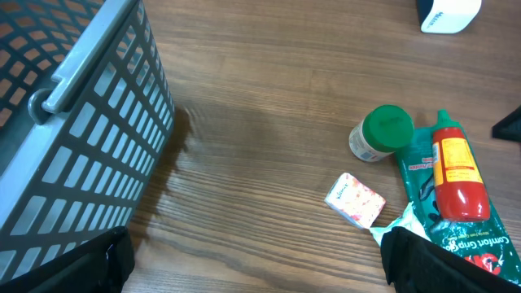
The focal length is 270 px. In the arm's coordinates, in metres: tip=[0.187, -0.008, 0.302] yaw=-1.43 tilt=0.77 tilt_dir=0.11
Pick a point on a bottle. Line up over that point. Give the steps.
Bottle: at (461, 196)
Going straight down, the gripper lands at: (251, 235)
Error right in the picture ≈ 0.294 m
Error up in the picture ≈ 0.054 m
Picture right, in the arm's axes = (cos(yaw), sin(yaw)) = (cos(-1.43), sin(-1.43)) = (0.140, -0.990)
Picture up, in the arm's axes = (-sin(yaw), cos(yaw)) = (0.990, 0.140)
Move = error right × picture right + error up × picture up = 0.294 × (0.140, -0.990) + 0.054 × (0.990, 0.140) = (0.095, -0.283) m
Target = tip + move = (0.187, -0.008) + (0.095, -0.283) = (0.282, -0.291) m
Length of the move = √(0.095² + (-0.283)²) = 0.299 m
Lined up before moving (within 0.02 m)? 0.299 ≥ 0.02, so no
